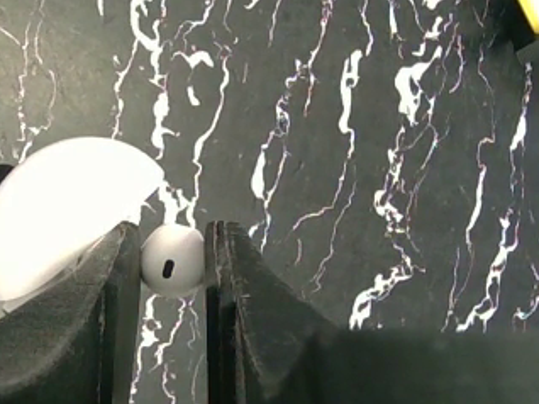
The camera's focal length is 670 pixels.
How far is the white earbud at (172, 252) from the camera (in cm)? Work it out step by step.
Actual span ≈ 1.5 cm
Edge pixels: (172, 224), (172, 296)
Span in the image = 296 - 224 = 72 px
Depth = focal length × actual span / span in the image = 670 × 1.5 / 72 = 14.0 cm
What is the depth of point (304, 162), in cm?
40.5
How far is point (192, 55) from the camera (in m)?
0.36
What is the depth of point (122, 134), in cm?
34.3
